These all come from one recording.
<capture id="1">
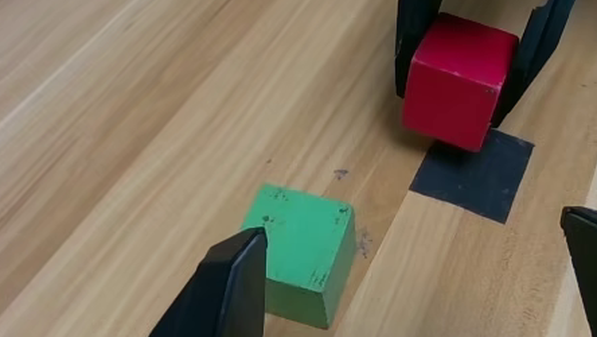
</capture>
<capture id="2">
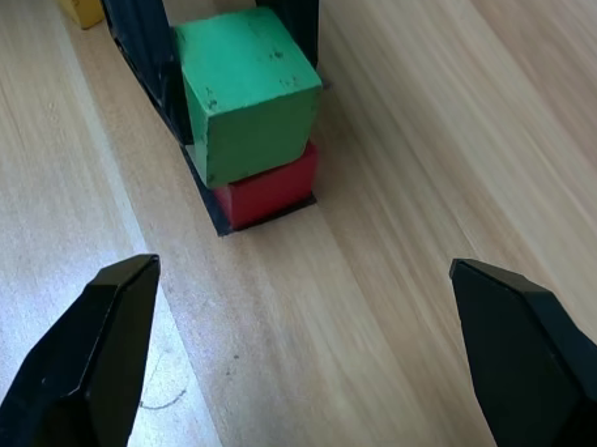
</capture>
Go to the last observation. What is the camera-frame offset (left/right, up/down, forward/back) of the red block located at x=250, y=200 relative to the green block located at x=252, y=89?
left 0.002 metres, then down 0.031 metres, then forward 0.054 metres
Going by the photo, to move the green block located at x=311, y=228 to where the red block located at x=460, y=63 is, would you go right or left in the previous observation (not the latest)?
right
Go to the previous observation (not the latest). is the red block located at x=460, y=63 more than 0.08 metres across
no
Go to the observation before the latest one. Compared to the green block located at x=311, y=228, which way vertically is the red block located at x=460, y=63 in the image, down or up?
up
